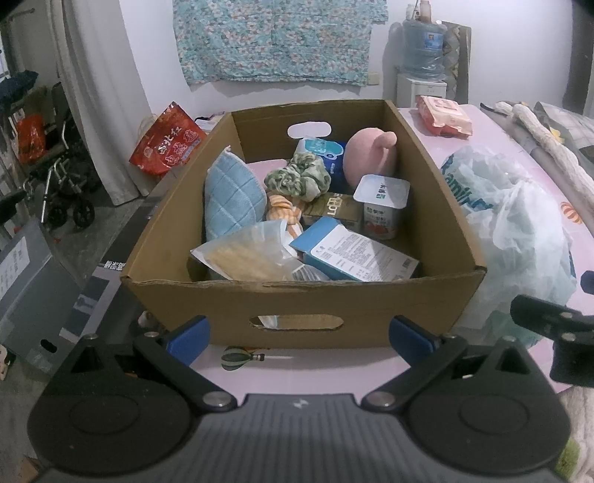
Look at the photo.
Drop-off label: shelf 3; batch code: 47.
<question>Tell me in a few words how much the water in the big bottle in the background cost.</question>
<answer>Can't tell from the photo.</answer>
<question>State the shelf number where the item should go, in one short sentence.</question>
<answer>The item should go on shelf 3.</answer>
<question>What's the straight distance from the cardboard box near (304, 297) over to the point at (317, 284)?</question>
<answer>Close to 16 millimeters.</answer>
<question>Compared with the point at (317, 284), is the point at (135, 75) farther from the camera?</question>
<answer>yes</answer>
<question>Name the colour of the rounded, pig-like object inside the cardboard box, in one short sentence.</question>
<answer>It is pink.</answer>
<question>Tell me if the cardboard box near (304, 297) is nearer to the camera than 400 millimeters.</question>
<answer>yes</answer>
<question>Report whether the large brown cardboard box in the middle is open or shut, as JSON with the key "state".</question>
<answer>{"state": "open"}</answer>
